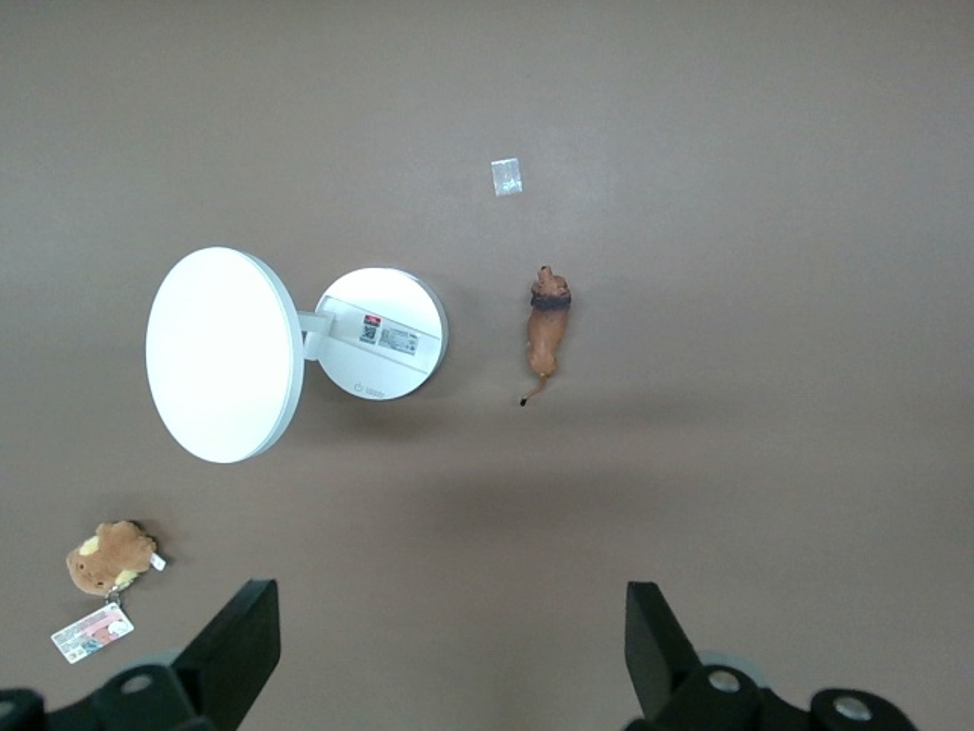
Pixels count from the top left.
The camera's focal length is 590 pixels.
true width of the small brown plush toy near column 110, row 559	0.06 metres
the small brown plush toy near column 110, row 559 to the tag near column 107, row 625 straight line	0.10 metres
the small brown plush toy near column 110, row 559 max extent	0.08 metres
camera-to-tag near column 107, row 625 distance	0.62 metres
